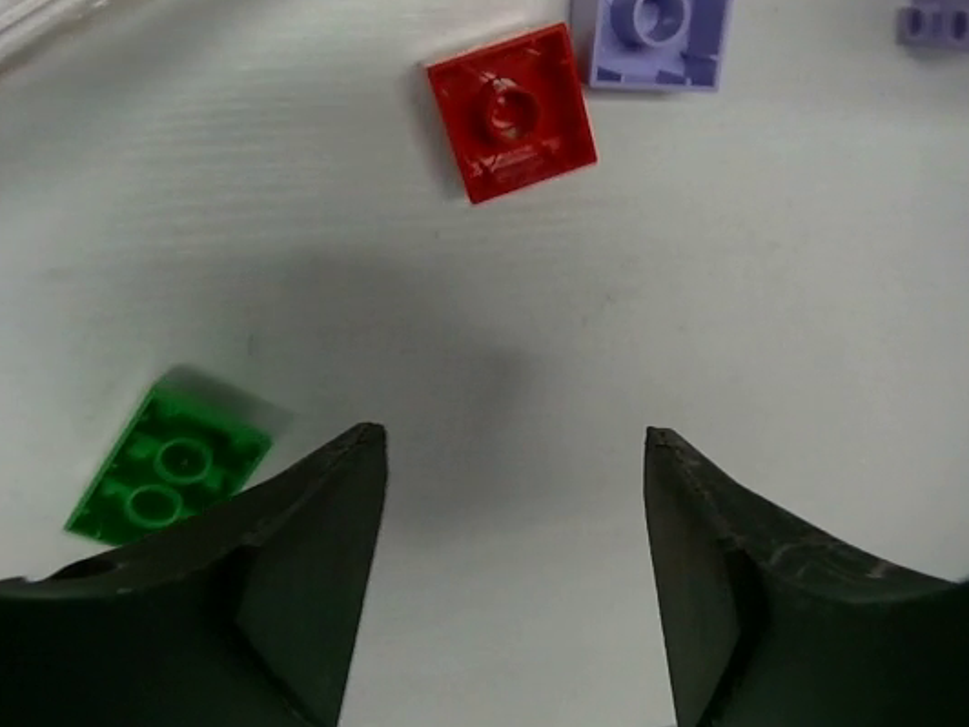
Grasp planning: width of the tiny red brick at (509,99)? 3.1 cm
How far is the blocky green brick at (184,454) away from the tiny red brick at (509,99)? 11.9 cm
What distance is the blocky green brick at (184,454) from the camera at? 18.0 cm
